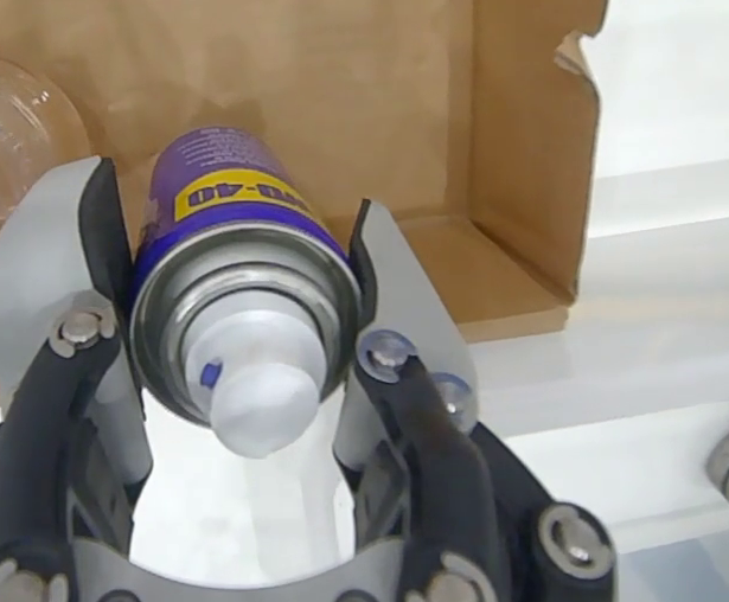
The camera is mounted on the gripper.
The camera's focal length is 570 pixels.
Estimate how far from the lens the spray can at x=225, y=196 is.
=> 11.2 centimetres
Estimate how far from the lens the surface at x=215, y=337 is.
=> 9.8 centimetres
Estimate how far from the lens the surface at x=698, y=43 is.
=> 21.8 centimetres
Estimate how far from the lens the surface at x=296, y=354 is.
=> 9.9 centimetres
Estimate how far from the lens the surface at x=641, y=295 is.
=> 19.5 centimetres
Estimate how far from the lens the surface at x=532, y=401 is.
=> 15.1 centimetres
